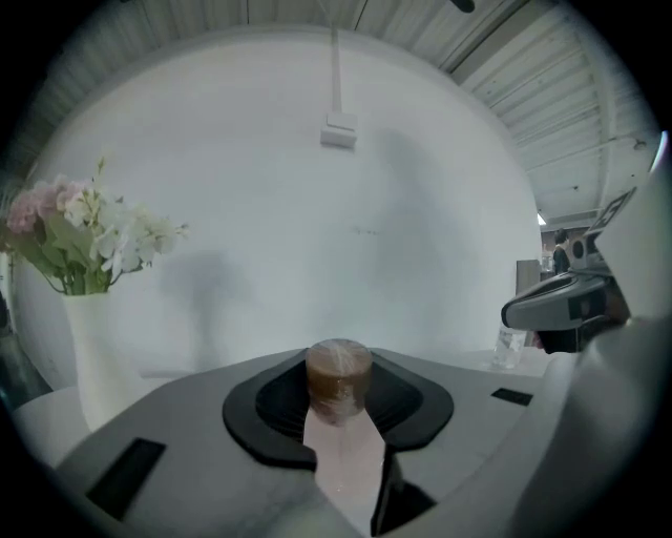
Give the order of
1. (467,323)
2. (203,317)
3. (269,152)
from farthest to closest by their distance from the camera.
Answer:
(467,323) > (269,152) > (203,317)

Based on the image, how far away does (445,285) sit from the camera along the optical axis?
421 millimetres

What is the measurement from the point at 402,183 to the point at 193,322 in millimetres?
625

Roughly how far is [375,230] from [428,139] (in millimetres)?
457

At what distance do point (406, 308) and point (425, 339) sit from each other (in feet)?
0.422

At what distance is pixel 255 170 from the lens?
0.306 meters

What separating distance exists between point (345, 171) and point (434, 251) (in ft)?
1.064

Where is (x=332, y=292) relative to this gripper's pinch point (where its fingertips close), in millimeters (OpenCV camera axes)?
(-16, -2, 231)

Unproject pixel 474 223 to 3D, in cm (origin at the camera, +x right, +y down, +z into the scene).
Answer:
(51.4, -17.0, 46.9)

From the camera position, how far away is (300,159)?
1.081 ft

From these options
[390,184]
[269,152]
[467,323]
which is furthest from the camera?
[467,323]

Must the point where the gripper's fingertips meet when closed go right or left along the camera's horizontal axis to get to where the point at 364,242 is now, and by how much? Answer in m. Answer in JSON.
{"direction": "right", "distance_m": 0.059}

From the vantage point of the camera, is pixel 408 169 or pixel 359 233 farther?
pixel 408 169

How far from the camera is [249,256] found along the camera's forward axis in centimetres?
30.3

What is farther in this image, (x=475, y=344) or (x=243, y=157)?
(x=475, y=344)

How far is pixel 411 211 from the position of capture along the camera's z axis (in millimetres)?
395

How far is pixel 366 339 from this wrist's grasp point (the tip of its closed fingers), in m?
0.282

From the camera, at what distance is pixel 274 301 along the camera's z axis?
1.028 feet

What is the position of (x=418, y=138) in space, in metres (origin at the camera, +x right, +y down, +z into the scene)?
(0.284, -0.452, 0.418)

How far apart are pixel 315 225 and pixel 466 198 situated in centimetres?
57.4

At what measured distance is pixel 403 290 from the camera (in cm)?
38.3

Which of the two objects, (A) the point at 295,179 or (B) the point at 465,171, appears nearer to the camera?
(A) the point at 295,179

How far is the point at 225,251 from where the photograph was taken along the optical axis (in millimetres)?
291

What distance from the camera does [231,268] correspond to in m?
0.294

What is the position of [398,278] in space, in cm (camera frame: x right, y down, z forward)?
(15.6, 2.5, 38.0)

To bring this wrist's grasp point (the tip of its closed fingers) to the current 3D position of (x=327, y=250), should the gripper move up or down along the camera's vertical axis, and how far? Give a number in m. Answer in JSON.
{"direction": "up", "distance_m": 0.093}

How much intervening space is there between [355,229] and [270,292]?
0.762 ft
